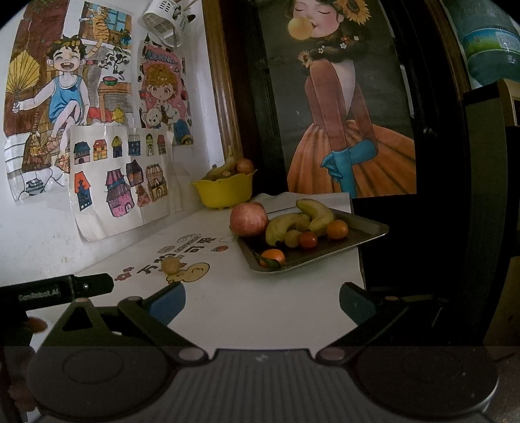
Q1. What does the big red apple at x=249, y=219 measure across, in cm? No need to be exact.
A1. ~7 cm

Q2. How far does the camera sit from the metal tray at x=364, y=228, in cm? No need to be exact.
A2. ~36 cm

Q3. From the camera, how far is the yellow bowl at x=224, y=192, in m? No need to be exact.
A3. ~0.72 m

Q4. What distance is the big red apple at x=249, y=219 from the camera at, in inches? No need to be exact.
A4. ~15 in

